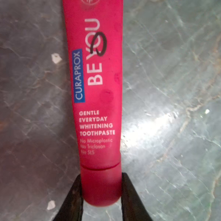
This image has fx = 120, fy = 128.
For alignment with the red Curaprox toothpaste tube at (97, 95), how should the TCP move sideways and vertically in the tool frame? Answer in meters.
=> Adjust 0.003 m to the left and 0.060 m up.
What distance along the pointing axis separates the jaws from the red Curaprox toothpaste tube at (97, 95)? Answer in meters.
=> It's 0.012 m.
